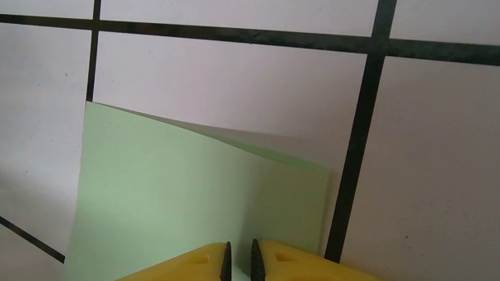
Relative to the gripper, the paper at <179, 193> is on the left.
